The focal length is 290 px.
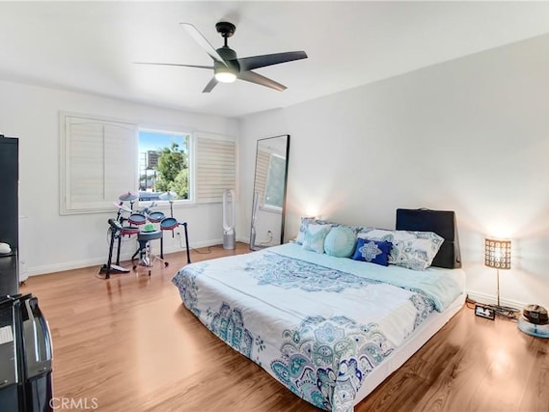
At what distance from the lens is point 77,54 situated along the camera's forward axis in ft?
9.25

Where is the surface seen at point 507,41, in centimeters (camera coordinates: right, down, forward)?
(222, -156, 277)

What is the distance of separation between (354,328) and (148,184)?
4349 millimetres

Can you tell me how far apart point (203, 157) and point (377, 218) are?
3.39m

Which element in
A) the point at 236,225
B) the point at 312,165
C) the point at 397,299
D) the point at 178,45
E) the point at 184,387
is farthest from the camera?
the point at 236,225

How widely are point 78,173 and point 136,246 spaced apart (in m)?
1.42

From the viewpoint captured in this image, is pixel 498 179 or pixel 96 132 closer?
pixel 498 179

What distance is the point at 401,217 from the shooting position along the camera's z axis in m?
3.39

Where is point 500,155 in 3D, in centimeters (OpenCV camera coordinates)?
(226, -50, 292)

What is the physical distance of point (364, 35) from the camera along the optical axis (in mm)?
2539

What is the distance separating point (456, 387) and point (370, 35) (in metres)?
2.76

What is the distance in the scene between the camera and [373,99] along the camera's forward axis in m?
3.83

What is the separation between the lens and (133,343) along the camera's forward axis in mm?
2276

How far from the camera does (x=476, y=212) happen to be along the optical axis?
10.1 feet

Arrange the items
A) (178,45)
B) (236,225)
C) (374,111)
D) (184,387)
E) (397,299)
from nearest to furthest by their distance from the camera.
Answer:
(184,387) < (397,299) < (178,45) < (374,111) < (236,225)

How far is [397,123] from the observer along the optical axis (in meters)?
3.63

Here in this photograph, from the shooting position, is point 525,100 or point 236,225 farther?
point 236,225

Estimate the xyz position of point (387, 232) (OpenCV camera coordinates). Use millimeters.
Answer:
(1285, 298, 3286)

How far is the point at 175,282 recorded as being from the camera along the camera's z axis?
297 centimetres

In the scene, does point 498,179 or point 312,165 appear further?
point 312,165

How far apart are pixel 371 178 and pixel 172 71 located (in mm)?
2842

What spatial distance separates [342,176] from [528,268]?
2.29 meters

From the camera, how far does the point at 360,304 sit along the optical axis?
6.75 feet
